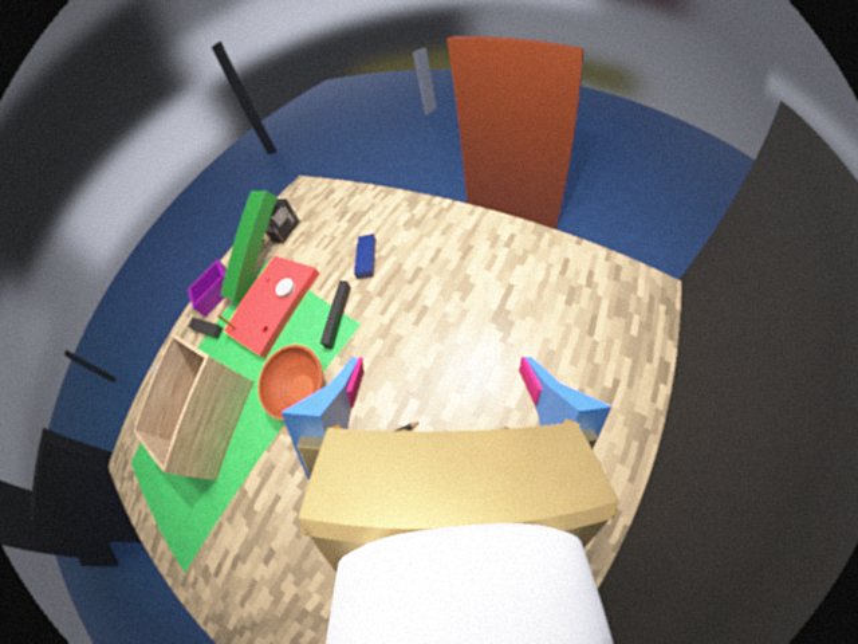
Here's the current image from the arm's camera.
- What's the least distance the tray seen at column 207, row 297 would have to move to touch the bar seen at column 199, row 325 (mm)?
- 11 millimeters
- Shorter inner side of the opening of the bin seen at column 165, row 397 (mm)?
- 125 millimeters
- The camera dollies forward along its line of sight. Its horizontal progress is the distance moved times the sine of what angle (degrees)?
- 30°
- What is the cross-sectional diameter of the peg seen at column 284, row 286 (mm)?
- 36 millimeters
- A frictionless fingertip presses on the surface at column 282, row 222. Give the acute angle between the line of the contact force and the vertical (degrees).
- 90°
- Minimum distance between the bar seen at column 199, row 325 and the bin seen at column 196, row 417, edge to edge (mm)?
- 44 millimeters
